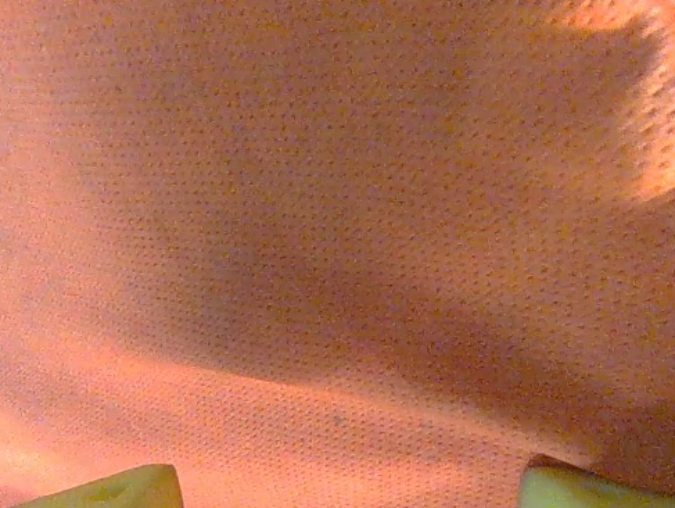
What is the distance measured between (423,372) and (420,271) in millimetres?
17

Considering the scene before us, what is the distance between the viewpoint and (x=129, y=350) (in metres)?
0.117

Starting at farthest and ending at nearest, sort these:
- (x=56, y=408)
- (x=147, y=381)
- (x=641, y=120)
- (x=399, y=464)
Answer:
1. (x=56, y=408)
2. (x=147, y=381)
3. (x=399, y=464)
4. (x=641, y=120)

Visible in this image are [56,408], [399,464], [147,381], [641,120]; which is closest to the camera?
[641,120]

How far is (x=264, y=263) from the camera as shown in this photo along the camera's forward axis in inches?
3.61

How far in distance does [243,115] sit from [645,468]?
80 millimetres

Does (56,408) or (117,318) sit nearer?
(117,318)

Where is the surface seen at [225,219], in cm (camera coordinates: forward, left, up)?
(9.2, 1.9, 0.6)

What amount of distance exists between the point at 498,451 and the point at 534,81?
0.189 feet

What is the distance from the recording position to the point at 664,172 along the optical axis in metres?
0.063

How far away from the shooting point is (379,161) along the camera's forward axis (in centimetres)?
7.8

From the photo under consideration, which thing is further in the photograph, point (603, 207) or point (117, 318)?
point (117, 318)

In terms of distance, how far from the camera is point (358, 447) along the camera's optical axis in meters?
0.099

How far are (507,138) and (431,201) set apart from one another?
0.013m

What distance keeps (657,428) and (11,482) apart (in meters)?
0.188

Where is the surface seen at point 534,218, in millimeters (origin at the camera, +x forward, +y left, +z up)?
(72, -26, 5)

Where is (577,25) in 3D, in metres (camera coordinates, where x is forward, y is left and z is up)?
(0.062, -0.027, 0.026)

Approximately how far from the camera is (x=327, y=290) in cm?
8.9

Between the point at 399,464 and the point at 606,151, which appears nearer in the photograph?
the point at 606,151

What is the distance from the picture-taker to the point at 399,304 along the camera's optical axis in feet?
0.276

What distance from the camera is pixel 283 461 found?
10.8 cm

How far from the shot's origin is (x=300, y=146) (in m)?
0.082

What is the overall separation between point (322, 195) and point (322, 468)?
5.5 centimetres
